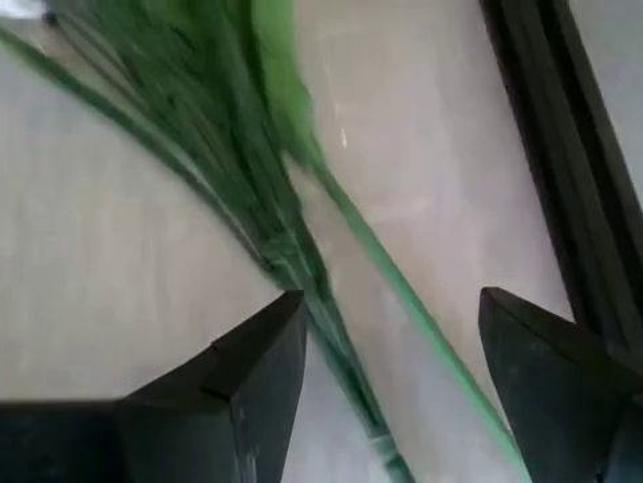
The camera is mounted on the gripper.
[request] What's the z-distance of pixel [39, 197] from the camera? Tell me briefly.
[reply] Around 14.7 cm.
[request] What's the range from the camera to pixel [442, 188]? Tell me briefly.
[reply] Maybe 15.2 cm.
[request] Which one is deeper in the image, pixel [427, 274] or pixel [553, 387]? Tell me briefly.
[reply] Probably pixel [427, 274].
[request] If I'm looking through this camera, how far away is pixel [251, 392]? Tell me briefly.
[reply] Roughly 7.0 cm.
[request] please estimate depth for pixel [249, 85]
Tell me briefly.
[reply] Maybe 15.1 cm.
